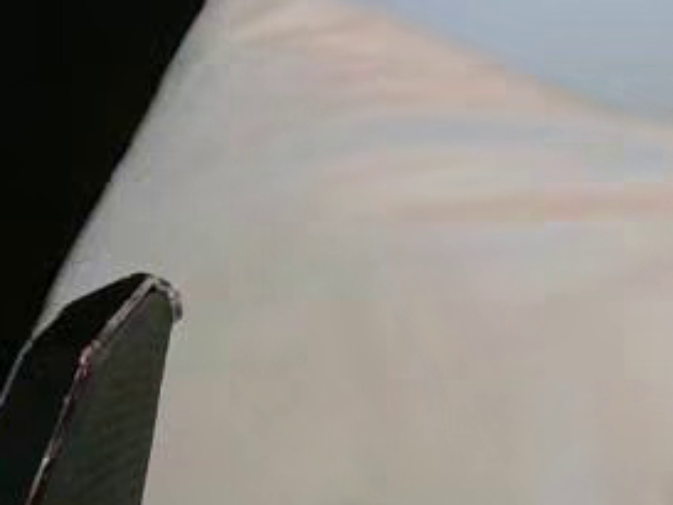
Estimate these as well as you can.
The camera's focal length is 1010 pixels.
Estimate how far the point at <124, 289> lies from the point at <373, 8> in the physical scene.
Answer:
Close to 30.2 cm.
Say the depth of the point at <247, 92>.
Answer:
35.8 cm.
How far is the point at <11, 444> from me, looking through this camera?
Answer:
It's about 7.9 cm away.
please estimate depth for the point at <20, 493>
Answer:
Depth: 7.5 cm.
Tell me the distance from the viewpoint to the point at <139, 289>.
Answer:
Around 10.5 cm.
